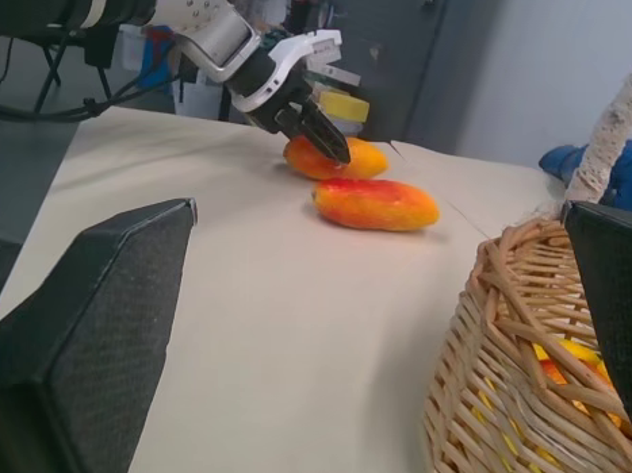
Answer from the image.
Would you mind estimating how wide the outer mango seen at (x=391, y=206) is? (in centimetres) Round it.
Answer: 4
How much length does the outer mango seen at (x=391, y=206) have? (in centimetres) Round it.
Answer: 11
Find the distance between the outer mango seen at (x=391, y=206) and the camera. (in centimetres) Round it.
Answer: 45
